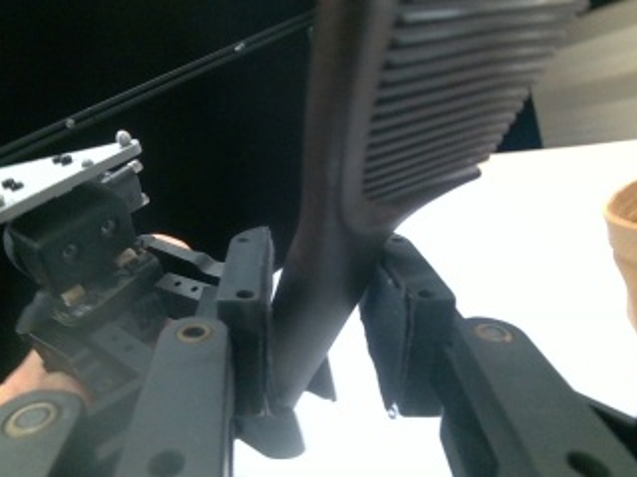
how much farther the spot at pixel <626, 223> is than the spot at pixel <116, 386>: 1.7 inches
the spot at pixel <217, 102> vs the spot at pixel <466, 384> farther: the spot at pixel <217, 102>
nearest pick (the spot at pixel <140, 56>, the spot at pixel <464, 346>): the spot at pixel <464, 346>
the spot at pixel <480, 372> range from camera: 2.5 inches
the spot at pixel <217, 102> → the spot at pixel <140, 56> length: 8.9 inches
